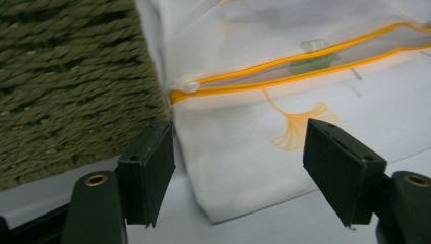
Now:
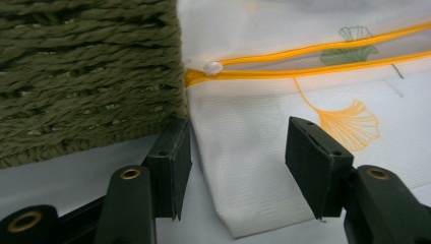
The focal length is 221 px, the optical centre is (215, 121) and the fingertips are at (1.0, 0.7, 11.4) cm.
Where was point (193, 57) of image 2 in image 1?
[176, 79]
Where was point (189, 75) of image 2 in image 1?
[173, 95]
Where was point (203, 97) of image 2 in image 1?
[185, 111]
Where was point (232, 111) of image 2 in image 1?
[211, 121]
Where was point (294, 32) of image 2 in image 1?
[263, 48]
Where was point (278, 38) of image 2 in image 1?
[249, 55]
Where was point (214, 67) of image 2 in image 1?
[192, 86]
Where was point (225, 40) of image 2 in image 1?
[202, 62]
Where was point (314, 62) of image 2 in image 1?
[280, 73]
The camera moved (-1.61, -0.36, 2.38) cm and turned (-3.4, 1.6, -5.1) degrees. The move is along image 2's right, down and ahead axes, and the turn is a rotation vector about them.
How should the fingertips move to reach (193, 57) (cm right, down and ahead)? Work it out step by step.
Match in image 1: (176, 79)
Lens distortion: small
Corrected for the turn = (176, 79) rotated by (3.4, -1.6, 5.1) degrees = (174, 61)
Parallax in x = 174 − 193 = -19 px
Pixels from centre = 174 − 215 = -41 px
Depth = (focal length × move right − pixels from centre × move ahead) ÷ parallax = (221 × (-1.61) − (-41) × 2.38) ÷ (-19) = (-355.81 − (-97.58)) ÷ (-19) = -258.23 ÷ (-19) = 13.6 cm
Right of the camera = (x − centre x) × depth ÷ focal length = (193 − 215) × 13.6 ÷ 221 = -1.4 cm
Down from the camera = (y − centre y) × depth ÷ focal length = (57 − 121) × 13.6 ÷ 221 = -3.9 cm
From the fingertips = (right, down, depth) − fingertips = (-1.4, -3.9, 13.6) − (1.0, 0.7, 11.4) = (-2.4, -4.6, 2.2) cm
Between the fingers? no
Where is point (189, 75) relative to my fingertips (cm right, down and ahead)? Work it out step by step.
Match in image 1: (173, 95)
Lens distortion: small
Corrected for the turn = (173, 95) rotated by (3.4, -1.6, 5.1) degrees = (169, 77)
Parallax in x = 169 − 189 = -20 px
Pixels from centre = 169 − 215 = -46 px
Depth = (focal length × move right − pixels from centre × move ahead) ÷ parallax = (221 × (-1.61) − (-46) × 2.38) ÷ (-20) = (-355.81 − (-109.48)) ÷ (-20) = -246.33 ÷ (-20) = 12.3 cm
Right of the camera = (x − centre x) × depth ÷ focal length = (189 − 215) × 12.3 ÷ 221 = -1.4 cm
Down from the camera = (y − centre y) × depth ÷ focal length = (75 − 121) × 12.3 ÷ 221 = -2.6 cm
From the fingertips = (right, down, depth) − fingertips = (-1.4, -2.6, 12.3) − (1.0, 0.7, 11.4) = (-2.4, -3.3, 0.9) cm
Between the fingers? no
